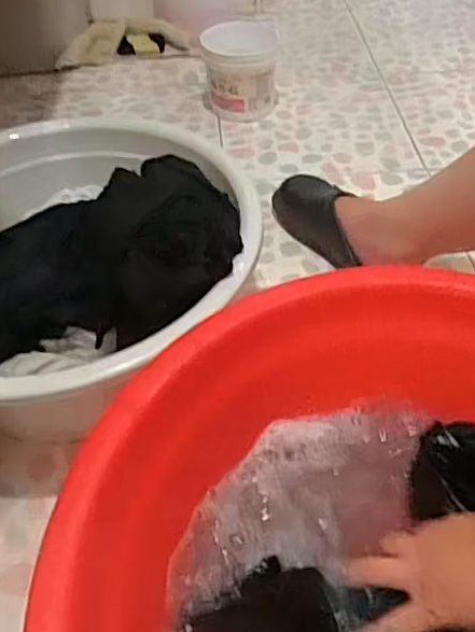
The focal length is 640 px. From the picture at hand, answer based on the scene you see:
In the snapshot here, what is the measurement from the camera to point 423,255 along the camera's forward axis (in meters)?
0.694

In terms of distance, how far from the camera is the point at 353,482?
1.869ft

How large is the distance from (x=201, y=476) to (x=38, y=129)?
457 millimetres

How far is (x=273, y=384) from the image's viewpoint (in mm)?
563

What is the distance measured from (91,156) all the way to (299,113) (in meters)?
0.413

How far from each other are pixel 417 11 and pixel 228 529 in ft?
3.743

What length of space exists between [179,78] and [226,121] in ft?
0.595

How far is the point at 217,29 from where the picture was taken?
95.5 centimetres

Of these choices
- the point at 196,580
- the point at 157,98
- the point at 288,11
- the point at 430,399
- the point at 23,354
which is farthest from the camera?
the point at 288,11

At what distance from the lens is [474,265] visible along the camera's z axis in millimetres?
796

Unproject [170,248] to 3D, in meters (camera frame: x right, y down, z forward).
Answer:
(-0.061, -0.064, 0.588)

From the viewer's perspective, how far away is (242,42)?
0.951 m

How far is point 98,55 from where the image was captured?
1147 millimetres

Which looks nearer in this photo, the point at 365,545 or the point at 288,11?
the point at 365,545

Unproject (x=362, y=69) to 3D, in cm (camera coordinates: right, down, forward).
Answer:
(22.7, -44.9, 110.0)

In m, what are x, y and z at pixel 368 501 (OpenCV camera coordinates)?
(0.112, 0.154, 0.563)

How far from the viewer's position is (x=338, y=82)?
3.530ft

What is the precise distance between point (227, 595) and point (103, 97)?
2.790 feet

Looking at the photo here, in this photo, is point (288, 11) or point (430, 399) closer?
point (430, 399)

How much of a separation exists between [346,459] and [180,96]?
73.5 cm

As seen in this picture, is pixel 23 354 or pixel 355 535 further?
pixel 23 354

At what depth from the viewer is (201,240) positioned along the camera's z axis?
58.0 centimetres

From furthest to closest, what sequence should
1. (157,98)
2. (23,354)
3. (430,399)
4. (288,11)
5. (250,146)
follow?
(288,11)
(157,98)
(250,146)
(23,354)
(430,399)
